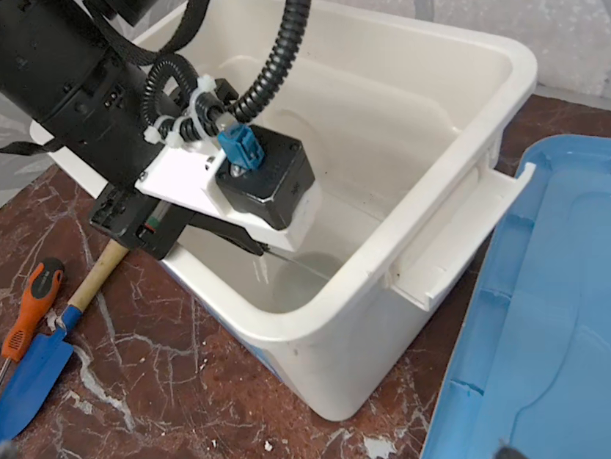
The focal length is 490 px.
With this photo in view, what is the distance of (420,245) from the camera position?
0.265 metres

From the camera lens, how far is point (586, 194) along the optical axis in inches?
17.32

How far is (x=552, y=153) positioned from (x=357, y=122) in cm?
17.7

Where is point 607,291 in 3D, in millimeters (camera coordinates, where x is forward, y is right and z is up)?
(389, 212, -39)

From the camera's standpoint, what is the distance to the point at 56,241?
555 mm

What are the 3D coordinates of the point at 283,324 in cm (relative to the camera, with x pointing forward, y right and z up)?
(23.1, -1.2, -4.0)

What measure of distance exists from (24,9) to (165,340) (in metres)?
0.307

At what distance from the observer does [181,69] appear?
21.7cm

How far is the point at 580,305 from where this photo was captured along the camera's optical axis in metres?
0.386

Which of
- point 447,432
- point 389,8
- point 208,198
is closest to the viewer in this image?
point 208,198

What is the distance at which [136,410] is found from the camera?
41.1 cm

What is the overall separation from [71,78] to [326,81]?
0.263 metres

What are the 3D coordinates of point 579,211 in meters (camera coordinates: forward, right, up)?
(0.432, 0.218, 0.016)

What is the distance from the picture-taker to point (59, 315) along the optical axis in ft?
1.509

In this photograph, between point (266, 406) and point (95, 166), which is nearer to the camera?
point (95, 166)

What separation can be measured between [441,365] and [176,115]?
266 mm

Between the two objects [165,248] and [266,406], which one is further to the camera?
[266,406]

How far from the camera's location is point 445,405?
36.2 centimetres

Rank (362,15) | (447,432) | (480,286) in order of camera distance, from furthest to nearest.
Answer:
(480,286), (362,15), (447,432)

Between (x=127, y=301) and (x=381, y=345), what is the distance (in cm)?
26.7

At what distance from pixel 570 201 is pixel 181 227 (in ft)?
1.097

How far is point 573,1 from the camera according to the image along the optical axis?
0.495m
